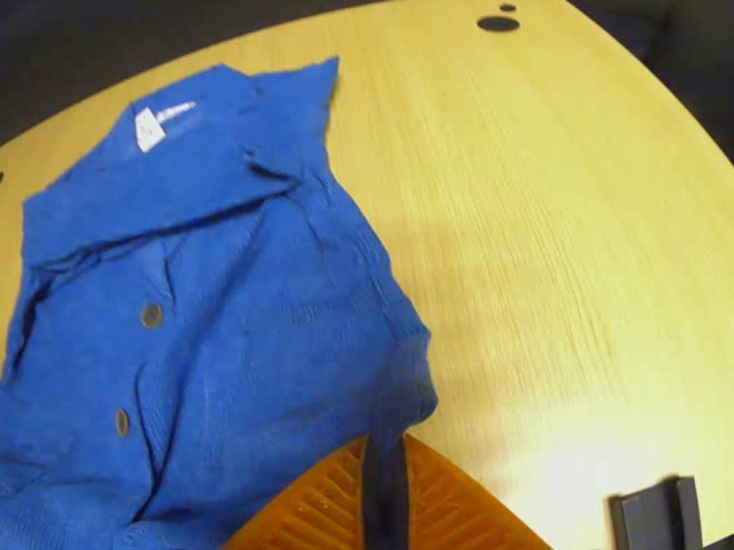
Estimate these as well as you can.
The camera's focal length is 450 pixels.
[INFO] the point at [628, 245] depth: 27.8 centimetres
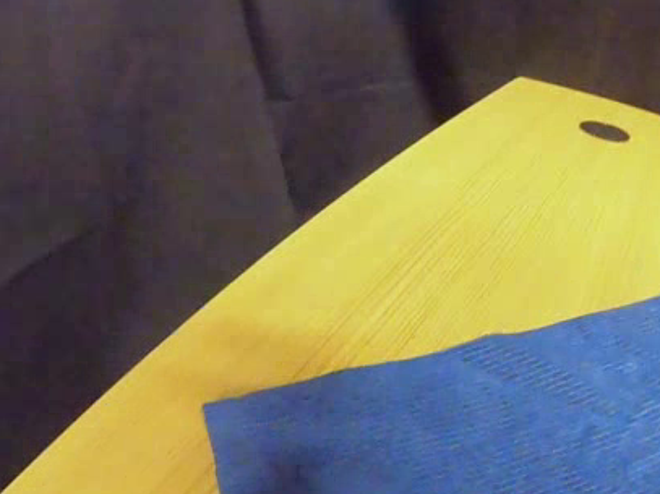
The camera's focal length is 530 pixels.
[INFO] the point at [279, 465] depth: 19.6 centimetres
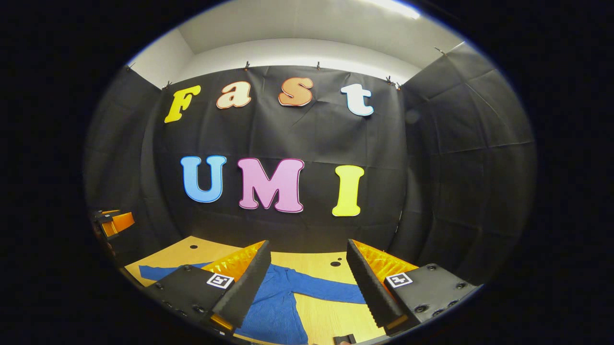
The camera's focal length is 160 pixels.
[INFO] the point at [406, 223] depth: 78.7 centimetres
